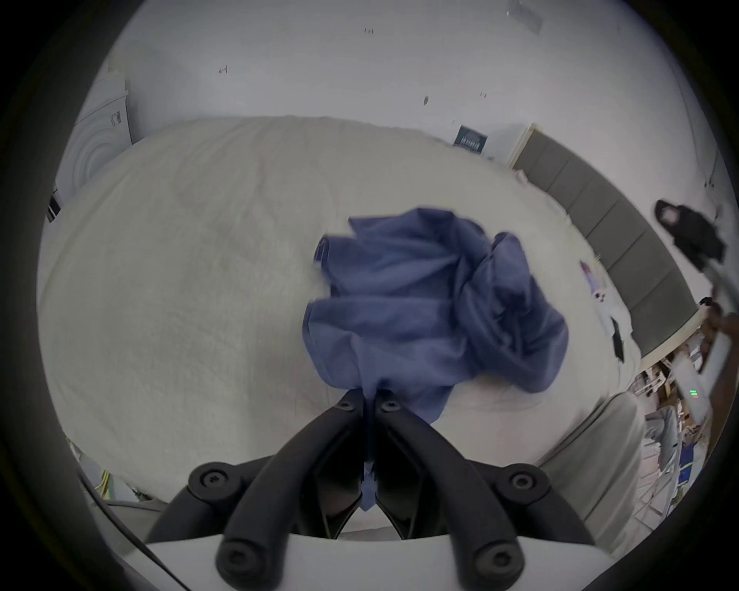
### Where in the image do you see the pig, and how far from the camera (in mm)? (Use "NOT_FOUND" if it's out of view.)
NOT_FOUND

### What's the depth to the point at [287, 323], in mm? A rough figure will do. Tell me briefly.
195 mm from the camera.

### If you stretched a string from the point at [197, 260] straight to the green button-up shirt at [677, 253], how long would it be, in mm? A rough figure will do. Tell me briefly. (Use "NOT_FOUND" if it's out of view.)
NOT_FOUND

### The point at [385, 264] further away than the point at [265, 326]?
Yes

### What's the distance to the crumpled blue shirt at [433, 308] from the camera position, in mm? A rough figure will do. Tell me briefly. (Use "NOT_FOUND" if it's out of view.)
About 218 mm.

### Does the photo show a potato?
No

